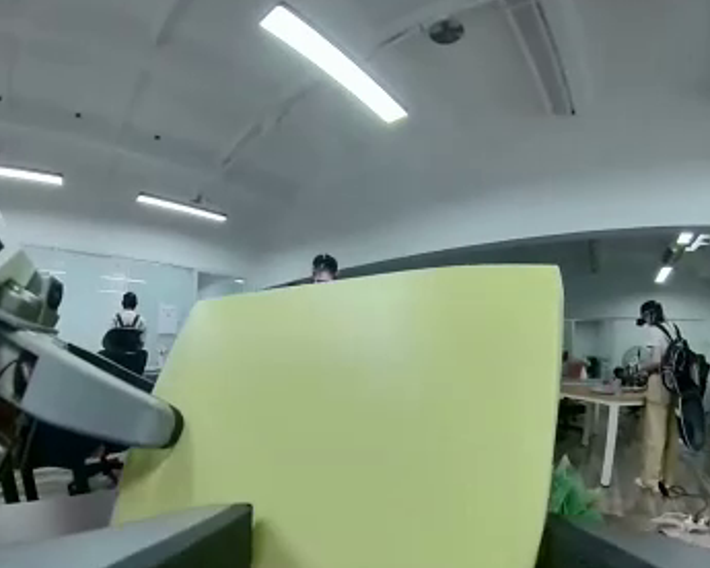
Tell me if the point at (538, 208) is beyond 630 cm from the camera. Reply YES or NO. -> NO
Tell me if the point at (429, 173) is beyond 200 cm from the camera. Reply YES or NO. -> YES
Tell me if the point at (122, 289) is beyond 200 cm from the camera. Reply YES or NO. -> YES
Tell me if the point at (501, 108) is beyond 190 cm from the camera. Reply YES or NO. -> YES
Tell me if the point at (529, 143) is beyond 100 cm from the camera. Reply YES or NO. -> YES
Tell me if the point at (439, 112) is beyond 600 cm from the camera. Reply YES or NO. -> NO
